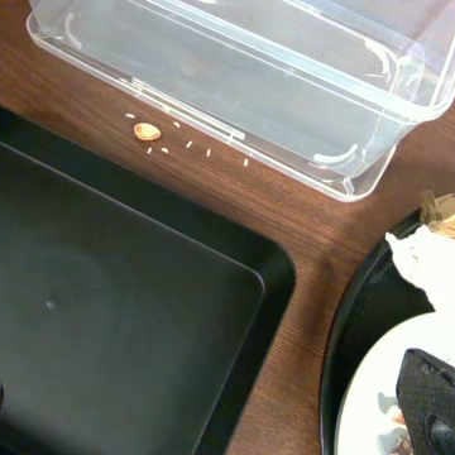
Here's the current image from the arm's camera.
State whether the small black tray at (383, 301) appears left or right of the gripper. Answer: For alignment with the small black tray at (383, 301), the direction of travel is right.
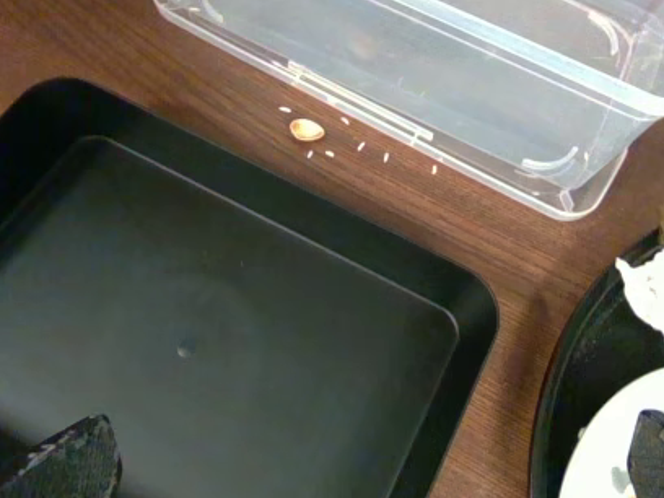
State whether the small black tray at (611, 349) appears left or right of the gripper. Answer: For alignment with the small black tray at (611, 349), the direction of travel is right.
